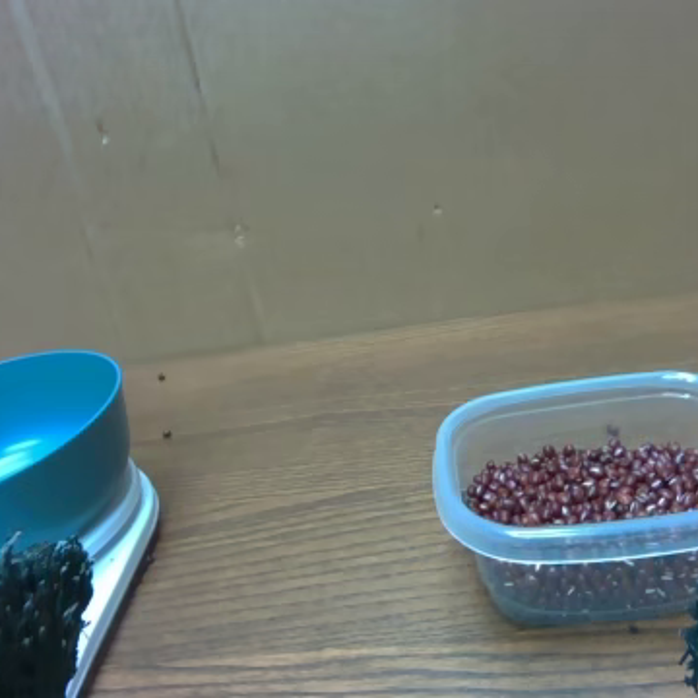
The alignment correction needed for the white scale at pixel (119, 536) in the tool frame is 6.4 inches left and 7.0 inches down.
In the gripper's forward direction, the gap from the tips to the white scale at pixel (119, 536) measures 8.3 inches.
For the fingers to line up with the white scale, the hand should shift 6.4 inches left.
